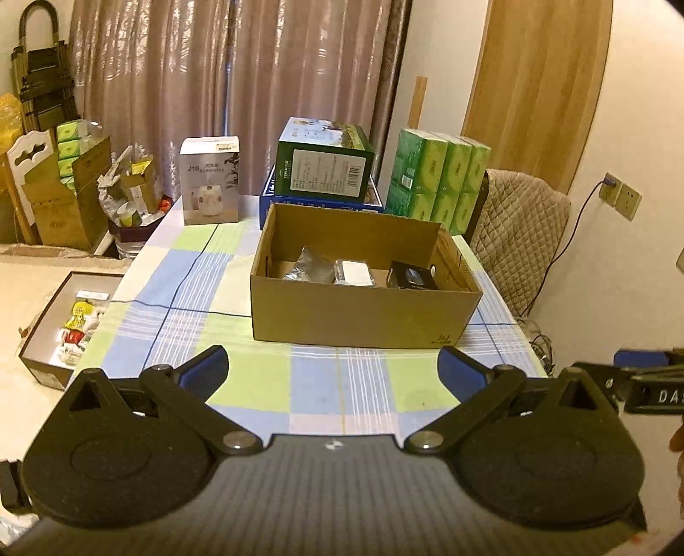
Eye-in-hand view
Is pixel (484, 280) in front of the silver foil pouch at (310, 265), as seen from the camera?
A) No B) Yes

A

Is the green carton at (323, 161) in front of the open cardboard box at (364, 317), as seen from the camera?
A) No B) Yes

A

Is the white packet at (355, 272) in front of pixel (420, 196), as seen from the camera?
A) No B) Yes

B

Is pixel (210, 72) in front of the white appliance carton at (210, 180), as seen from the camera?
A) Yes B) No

B

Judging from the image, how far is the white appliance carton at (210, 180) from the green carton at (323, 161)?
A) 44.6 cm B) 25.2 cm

B

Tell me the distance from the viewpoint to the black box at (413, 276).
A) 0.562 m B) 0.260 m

A

